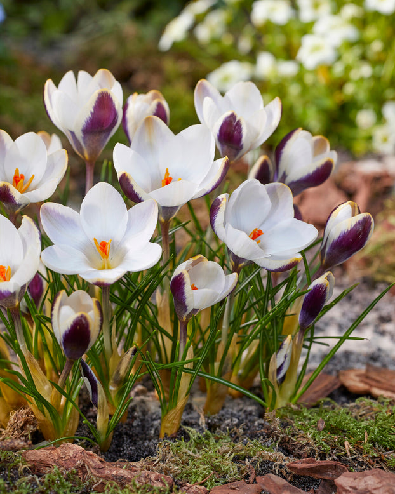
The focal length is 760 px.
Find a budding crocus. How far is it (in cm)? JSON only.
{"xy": [76, 322], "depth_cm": 34.2}
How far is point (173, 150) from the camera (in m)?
0.401
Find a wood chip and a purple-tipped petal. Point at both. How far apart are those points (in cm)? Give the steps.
Wood chip: at (317, 468), depth ≈ 39.7 cm
Purple-tipped petal: at (100, 124), depth ≈ 40.4 cm
Gap across the image ≈ 21.4 cm
Depth gap = 40.4 - 39.7 = 0.7 cm
Total distance = √(gap across the image² + depth gap²) = √(21.4² + 0.7²) = 21.4 cm
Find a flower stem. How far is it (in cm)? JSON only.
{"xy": [107, 322], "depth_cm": 39.2}
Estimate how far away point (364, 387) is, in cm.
50.1
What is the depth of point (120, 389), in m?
0.415
